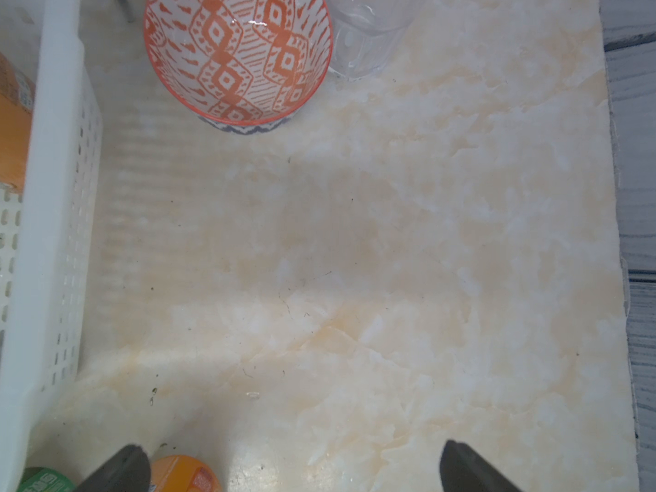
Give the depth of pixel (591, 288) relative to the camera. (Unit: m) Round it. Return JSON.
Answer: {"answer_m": 0.28}
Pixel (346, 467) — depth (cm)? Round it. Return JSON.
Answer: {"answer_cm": 22}
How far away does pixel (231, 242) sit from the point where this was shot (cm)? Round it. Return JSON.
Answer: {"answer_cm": 23}
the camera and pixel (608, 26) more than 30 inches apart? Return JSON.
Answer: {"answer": false}
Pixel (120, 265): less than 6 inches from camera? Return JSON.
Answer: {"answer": false}
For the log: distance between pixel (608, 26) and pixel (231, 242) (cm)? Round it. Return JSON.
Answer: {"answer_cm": 43}
